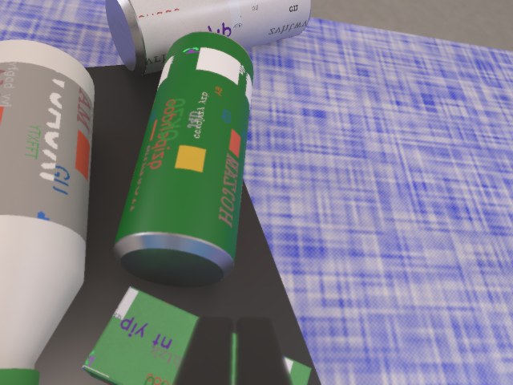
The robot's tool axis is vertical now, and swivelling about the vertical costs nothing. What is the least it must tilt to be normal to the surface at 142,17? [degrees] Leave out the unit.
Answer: 37
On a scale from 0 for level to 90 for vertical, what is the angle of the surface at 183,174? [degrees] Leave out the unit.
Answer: 4
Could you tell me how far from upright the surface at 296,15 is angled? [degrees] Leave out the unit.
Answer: 14
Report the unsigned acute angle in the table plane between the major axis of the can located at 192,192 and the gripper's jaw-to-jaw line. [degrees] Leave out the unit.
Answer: 86
